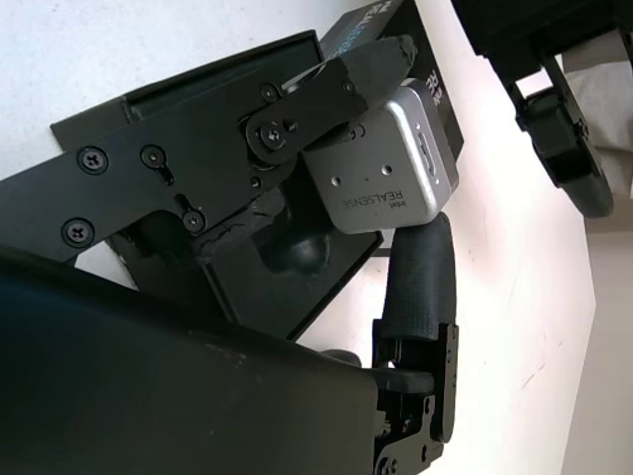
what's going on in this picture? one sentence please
black robot fingers are around a small realsense device, with black realsense packaging behind it on a white surface.
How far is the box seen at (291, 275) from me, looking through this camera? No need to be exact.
166mm
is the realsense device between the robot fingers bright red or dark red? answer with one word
silver
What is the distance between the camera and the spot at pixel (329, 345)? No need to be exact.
246mm
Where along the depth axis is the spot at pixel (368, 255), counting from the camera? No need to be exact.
204mm
